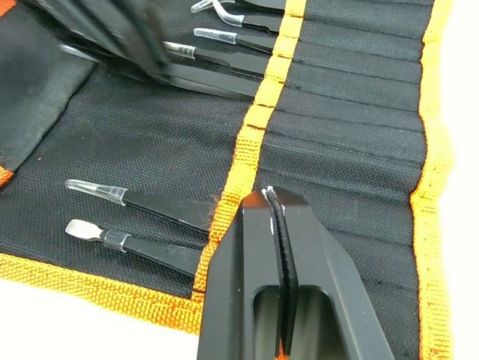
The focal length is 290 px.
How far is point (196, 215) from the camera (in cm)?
10.6
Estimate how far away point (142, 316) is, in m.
0.094
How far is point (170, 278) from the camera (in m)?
0.100
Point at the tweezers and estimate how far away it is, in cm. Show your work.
Pixel: (263, 44)
Edges: (194, 30), (273, 45)
Size in the image = sqrt((273 - 194)^2 + (45 - 30)^2) = 80 px
Actual size ≈ 4.3 cm
Distance from the camera = focal length * actual size / size in the image = 290 * 4.3 / 80 = 15.6 cm
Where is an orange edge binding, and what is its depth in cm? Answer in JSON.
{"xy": [435, 310], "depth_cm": 8.7}
